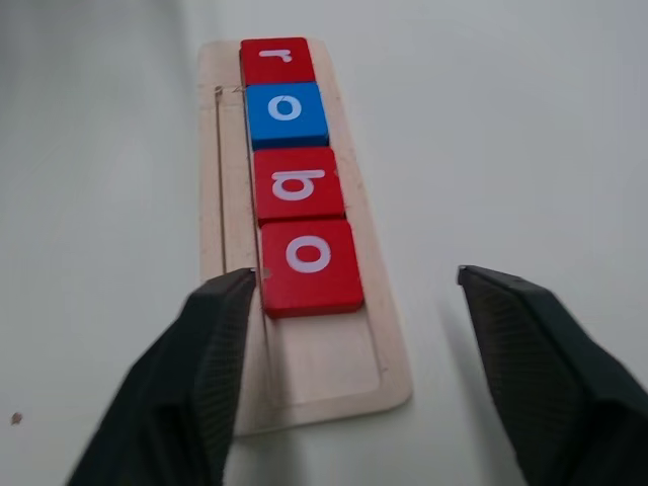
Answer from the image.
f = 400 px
In this picture, how far from the camera is the surface at 451,396 (cm)? Just the number.
11.9

Distance of the surface at 310,77 from the lens (cm)? Just the number.
15.9

Give me the direct distance from the surface at 310,77 to the surface at 451,396. Use cm. Just the number.
12.6

how far away is the surface at 357,455 from the camera in this shot
Use cm. Just the number.
10.7

Quick check: how far is the surface at 422,250 from the surface at 296,350 (cm)? Just the number.
6.0

What is the direct line distance between the surface at 357,455 and the surface at 273,280 (cm)? Just the number.
5.3

Please verify whether the lens is less than 30 centimetres from the surface at 273,280. (yes/no)
yes

